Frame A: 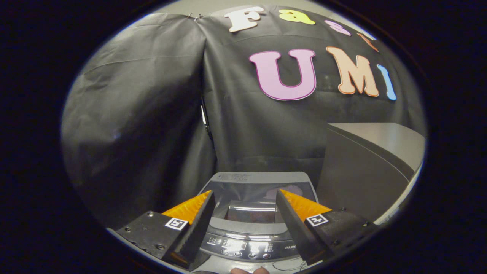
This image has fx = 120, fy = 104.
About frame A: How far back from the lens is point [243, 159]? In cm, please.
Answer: approx. 59.9 centimetres
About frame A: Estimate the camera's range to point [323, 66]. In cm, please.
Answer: approx. 36.1 centimetres
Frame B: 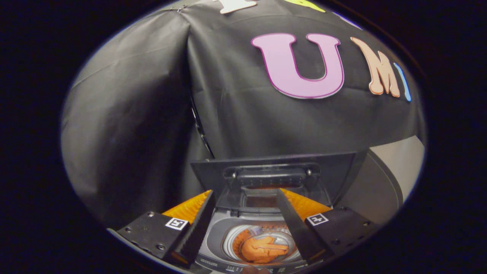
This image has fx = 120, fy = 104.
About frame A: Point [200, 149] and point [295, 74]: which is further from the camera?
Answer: point [200, 149]
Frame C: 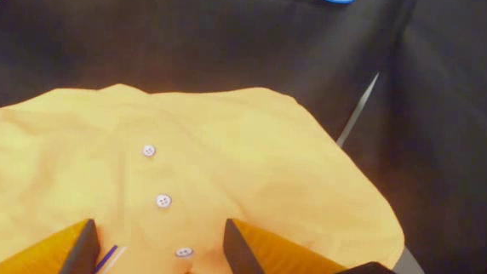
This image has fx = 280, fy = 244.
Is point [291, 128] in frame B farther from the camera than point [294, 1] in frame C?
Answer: no
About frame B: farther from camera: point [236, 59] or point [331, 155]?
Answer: point [236, 59]
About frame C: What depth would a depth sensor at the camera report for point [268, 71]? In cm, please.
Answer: approx. 61.3 centimetres
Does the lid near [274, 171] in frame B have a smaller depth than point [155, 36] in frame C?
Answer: yes
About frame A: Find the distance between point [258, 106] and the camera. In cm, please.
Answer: approx. 51.5 centimetres
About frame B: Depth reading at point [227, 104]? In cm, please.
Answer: approx. 40.9 centimetres
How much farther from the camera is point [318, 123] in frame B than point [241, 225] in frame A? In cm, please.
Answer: 13.6 centimetres
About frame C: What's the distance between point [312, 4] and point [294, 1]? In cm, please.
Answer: approx. 5.4 centimetres
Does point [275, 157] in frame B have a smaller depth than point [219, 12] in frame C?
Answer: yes
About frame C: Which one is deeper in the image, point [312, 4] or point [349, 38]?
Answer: point [349, 38]
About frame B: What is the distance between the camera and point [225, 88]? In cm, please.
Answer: approx. 38.3 centimetres
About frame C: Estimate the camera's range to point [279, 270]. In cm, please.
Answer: approx. 9.9 centimetres
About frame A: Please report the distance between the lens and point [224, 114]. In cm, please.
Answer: approx. 54.0 centimetres
